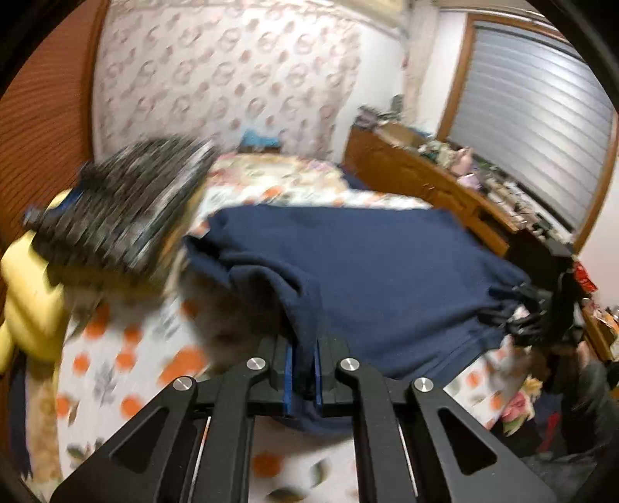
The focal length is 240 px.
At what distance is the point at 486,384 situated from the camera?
167mm

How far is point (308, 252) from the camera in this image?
248 mm

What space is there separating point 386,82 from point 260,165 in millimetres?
1632

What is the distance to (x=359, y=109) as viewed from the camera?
1.787 metres

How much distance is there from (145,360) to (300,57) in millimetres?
2058

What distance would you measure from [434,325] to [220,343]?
0.654 feet

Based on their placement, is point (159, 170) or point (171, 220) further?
point (159, 170)

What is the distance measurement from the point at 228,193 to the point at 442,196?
1341 millimetres

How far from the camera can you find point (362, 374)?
0.072 meters

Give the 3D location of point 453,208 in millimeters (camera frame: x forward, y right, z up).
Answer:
(1171, 879, 293)

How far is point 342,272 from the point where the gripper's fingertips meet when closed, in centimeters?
11.9

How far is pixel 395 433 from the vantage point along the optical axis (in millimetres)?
46

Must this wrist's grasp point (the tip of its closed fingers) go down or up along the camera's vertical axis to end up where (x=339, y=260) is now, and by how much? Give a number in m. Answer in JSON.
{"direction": "up", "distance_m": 0.033}

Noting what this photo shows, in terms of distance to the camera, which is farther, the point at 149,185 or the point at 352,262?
the point at 352,262

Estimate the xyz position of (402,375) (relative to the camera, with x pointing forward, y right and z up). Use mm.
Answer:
(163, 80, -94)

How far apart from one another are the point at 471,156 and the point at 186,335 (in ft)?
5.875

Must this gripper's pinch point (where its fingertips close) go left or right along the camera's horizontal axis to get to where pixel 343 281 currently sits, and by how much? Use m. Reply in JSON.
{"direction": "right", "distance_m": 0.040}

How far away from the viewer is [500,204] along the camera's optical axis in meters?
1.122

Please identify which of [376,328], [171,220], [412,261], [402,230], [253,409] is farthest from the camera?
[402,230]

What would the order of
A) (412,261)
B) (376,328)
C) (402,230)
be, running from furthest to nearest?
(402,230)
(412,261)
(376,328)

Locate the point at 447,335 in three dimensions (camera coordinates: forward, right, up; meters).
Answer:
(0.205, 0.150, -0.079)

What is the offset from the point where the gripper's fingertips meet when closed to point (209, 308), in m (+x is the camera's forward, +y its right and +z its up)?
(0.056, -0.078, -0.007)

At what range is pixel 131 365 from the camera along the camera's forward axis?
0.429ft

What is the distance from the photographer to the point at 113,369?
122 millimetres

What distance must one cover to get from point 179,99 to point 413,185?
5.888 ft

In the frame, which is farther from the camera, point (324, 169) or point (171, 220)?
point (324, 169)

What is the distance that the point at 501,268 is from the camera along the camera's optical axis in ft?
1.007
